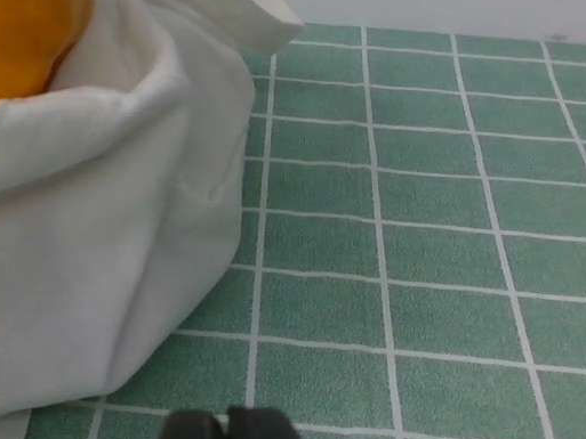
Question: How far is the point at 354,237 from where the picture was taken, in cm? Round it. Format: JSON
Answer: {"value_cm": 41}

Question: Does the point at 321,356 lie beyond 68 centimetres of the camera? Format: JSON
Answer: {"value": false}

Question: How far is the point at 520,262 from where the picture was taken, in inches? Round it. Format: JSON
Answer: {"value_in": 16}

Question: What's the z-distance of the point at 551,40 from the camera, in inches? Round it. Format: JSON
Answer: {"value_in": 23}

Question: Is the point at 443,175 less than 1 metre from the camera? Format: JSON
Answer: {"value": true}

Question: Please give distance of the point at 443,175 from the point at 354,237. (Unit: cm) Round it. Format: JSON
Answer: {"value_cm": 7}

